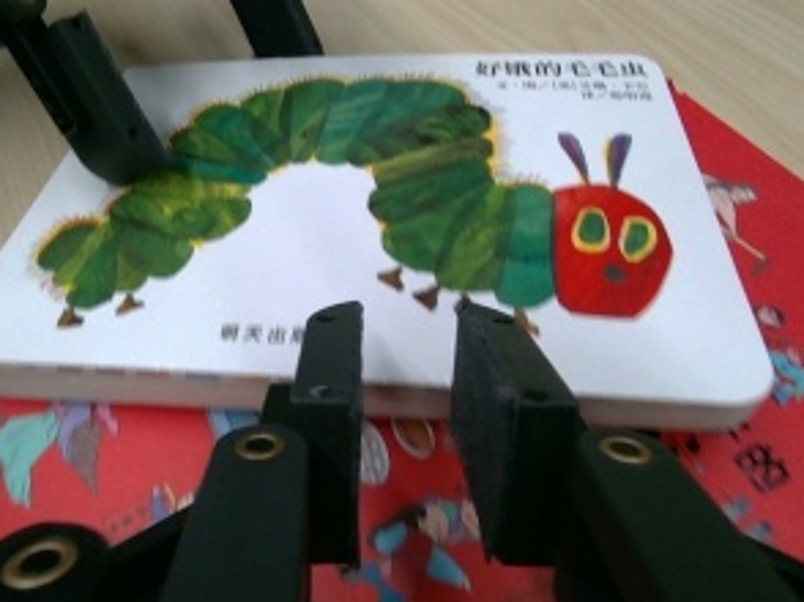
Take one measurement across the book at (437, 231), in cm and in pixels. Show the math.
Actual size ~ 17.7 cm
Opposite edges: (29, 214), (723, 244)
Apparent size = sqrt((723 - 29)**2 + (244 - 214)**2) = 695 px
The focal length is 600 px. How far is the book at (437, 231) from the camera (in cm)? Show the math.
Depth = focal length * actual size / apparent size = 600 * 17.7 / 695 = 15.3 cm
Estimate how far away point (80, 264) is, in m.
0.150
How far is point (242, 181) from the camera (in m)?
0.162
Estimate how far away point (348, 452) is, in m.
0.068
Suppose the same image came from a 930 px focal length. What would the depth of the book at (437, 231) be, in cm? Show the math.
Depth = focal length * actual size / apparent size = 930 * 17.7 / 695 = 23.7 cm
